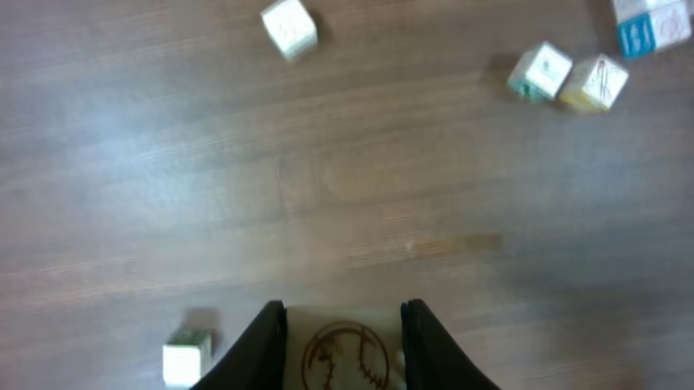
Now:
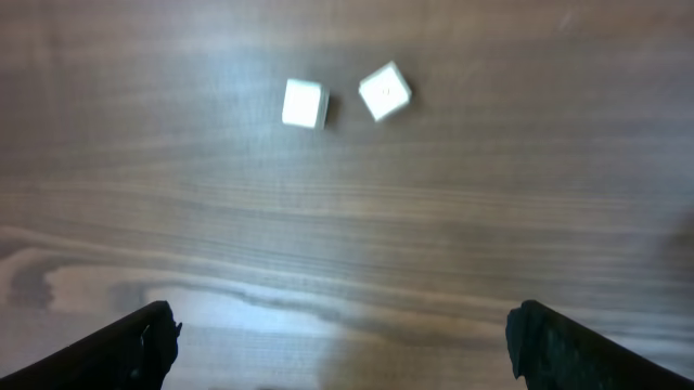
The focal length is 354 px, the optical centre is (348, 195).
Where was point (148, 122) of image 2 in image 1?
[1, 386]
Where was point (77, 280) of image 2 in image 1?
out of view
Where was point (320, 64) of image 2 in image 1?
[194, 303]
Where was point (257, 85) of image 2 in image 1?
[131, 329]
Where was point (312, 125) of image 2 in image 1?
[194, 380]
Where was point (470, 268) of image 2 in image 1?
out of view
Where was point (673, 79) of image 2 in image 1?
[496, 280]
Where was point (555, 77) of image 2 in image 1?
[409, 289]
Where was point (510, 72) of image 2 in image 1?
[371, 289]
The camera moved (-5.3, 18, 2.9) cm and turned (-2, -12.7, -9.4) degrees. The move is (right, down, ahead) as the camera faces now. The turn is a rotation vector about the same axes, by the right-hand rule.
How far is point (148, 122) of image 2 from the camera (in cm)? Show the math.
Match in image 1: (1, 386)
Lens distortion: small
Corrected for the turn = (1, 386) rotated by (2, 12.7, 9.4) degrees = (113, 298)
Parallax in y = 298 − 122 = 176 px
Pixels from centre = 298 − 195 = 103 px
Depth = (focal length × move down − pixels from centre × move ahead) / parallax = (354 × 18 − 103 × 2.9) / 176 = (6372 − 298.7) / 176 = 6073.3 / 176 = 34.5 cm
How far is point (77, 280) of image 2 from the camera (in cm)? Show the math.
Match in image 1: out of view, so can't triangulate
Depth ≈ 38.7 cm
